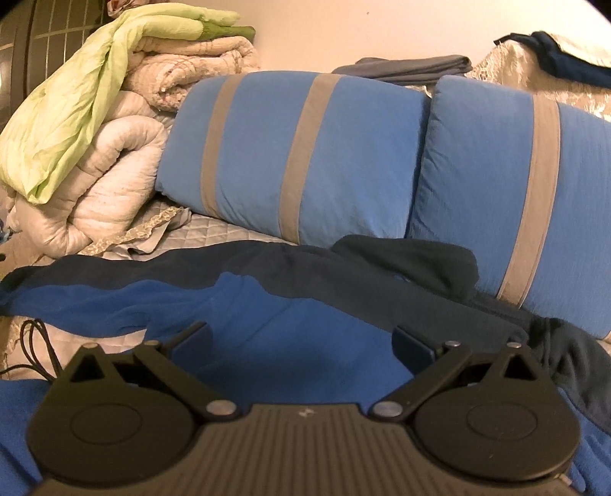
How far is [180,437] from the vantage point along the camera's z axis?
1.69 inches

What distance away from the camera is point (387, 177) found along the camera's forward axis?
400mm

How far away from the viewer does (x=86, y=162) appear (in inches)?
17.67

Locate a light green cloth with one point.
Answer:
(65,115)

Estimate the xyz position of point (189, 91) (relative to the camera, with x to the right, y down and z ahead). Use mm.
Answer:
(-271, -406, 566)

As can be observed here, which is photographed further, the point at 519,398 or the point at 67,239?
the point at 67,239

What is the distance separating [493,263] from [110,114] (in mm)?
809

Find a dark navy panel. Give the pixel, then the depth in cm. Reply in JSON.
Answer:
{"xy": [290, 317], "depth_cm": 31.4}

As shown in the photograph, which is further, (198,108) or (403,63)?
(198,108)

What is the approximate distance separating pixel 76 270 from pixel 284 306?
1.291 ft

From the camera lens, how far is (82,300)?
0.33 m

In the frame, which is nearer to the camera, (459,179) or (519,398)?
(519,398)

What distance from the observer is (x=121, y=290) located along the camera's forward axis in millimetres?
356

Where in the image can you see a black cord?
(38, 343)

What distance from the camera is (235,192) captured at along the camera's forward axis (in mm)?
522

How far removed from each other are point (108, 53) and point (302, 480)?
72.2 centimetres

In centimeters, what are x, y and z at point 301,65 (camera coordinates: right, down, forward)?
(0.1, -61.6, 75.6)

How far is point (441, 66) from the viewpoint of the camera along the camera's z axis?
0.40 m

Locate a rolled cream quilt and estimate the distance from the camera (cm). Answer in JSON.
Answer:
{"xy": [115, 183], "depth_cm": 51.2}

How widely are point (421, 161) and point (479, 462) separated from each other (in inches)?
17.22

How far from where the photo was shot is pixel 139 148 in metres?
0.54
